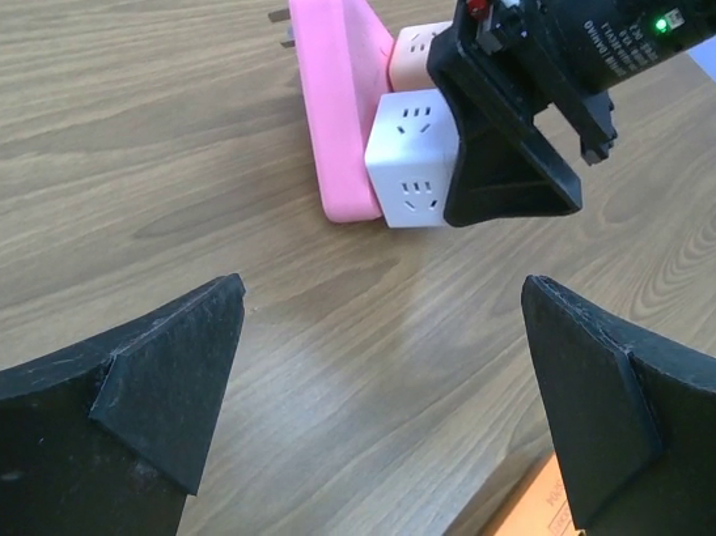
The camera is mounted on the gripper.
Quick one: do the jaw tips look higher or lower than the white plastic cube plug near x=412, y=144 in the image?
lower
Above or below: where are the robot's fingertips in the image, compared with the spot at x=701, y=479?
above
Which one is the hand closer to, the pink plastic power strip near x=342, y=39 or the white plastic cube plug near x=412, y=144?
the white plastic cube plug
